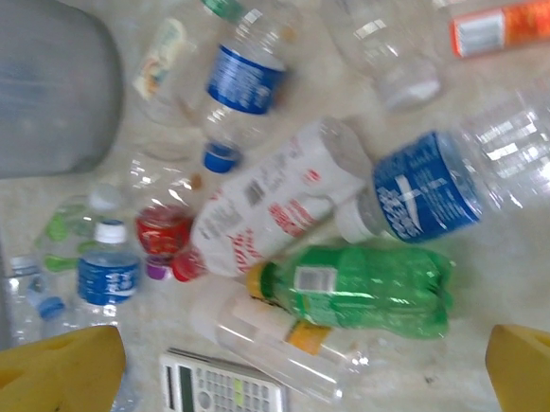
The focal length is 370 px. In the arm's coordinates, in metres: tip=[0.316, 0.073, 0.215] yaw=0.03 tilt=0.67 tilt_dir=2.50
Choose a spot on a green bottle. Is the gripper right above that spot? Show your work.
Green bottle: at (369, 289)
Spot straight below the gripper: (454, 238)
Gap right in the image ≈ -0.044 m
Gap up in the image ≈ -0.031 m
Image right, in the arm's axes = (cos(yaw), sin(yaw)) = (cos(0.03), sin(0.03)) = (1.000, 0.030)
Image up, in the arm's axes = (-sin(yaw), cos(yaw)) = (-0.030, 1.000)
Move = gap right × image right + gap up × image up = -0.044 × (1.000, 0.030) + (-0.031) × (-0.030, 1.000) = (-0.043, -0.032) m
Goal = tip + move = (0.316, 0.073) + (-0.043, -0.032) = (0.273, 0.041) m
Length of the move = √((-0.043)² + (-0.032)²) = 0.054 m
Lined up (within 0.02 m)? 0.054 ≥ 0.02, so no
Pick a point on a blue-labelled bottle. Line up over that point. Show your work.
Blue-labelled bottle: at (426, 189)
Spot straight below the gripper: (454, 238)
Gap right in the image ≈ -0.005 m
Gap up in the image ≈ 0.036 m
Image right, in the arm's axes = (cos(yaw), sin(yaw)) = (cos(0.03), sin(0.03)) = (1.000, 0.030)
Image up, in the arm's axes = (-sin(yaw), cos(yaw)) = (-0.030, 1.000)
Move = gap right × image right + gap up × image up = -0.005 × (1.000, 0.030) + 0.036 × (-0.030, 1.000) = (-0.006, 0.036) m
Goal = tip + move = (0.316, 0.073) + (-0.006, 0.036) = (0.310, 0.109) m
Length of the move = √((-0.006)² + 0.036²) = 0.036 m
Lined up before moving (within 0.02 m)? 0.036 ≥ 0.02, so no
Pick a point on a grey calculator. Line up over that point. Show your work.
Grey calculator: at (222, 393)
Spot straight below the gripper: (454, 238)
Gap right in the image ≈ -0.217 m
Gap up in the image ≈ -0.174 m
Image right, in the arm's axes = (cos(yaw), sin(yaw)) = (cos(0.03), sin(0.03)) = (1.000, 0.030)
Image up, in the arm's axes = (-sin(yaw), cos(yaw)) = (-0.030, 1.000)
Move = gap right × image right + gap up × image up = -0.217 × (1.000, 0.030) + (-0.174) × (-0.030, 1.000) = (-0.212, -0.181) m
Goal = tip + move = (0.316, 0.073) + (-0.212, -0.181) = (0.104, -0.108) m
Length of the move = √((-0.212)² + (-0.181)²) = 0.279 m
Lined up before moving (within 0.02 m)? 0.279 ≥ 0.02, so no
